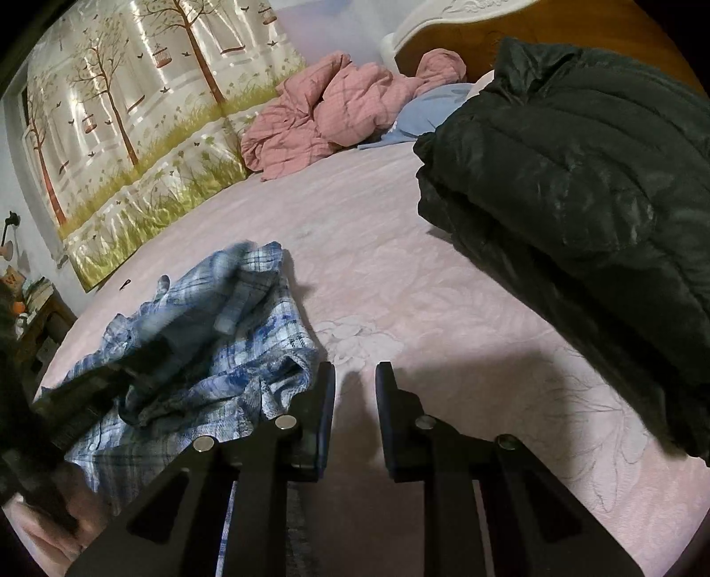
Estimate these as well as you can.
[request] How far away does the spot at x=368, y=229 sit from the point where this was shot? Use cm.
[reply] In camera coordinates, the spot at x=368, y=229 has a depth of 28.8 cm.
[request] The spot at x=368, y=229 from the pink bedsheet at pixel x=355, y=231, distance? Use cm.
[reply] The real-world distance between the spot at x=368, y=229 and the pink bedsheet at pixel x=355, y=231 is approximately 1.5 cm.
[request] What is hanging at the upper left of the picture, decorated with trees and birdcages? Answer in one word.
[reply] Curtain
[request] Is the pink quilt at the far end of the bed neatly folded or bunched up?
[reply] Bunched up in a heap
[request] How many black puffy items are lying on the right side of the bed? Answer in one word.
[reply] One
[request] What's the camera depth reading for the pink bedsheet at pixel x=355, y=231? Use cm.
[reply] Seen from the camera, the pink bedsheet at pixel x=355, y=231 lies at a depth of 29.3 cm.
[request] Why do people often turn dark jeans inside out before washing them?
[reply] It helps keep the colour from fading and protects the outer surface from rubbing.
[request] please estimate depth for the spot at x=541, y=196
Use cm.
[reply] The spot at x=541, y=196 lies at roughly 9.1 cm from the camera.
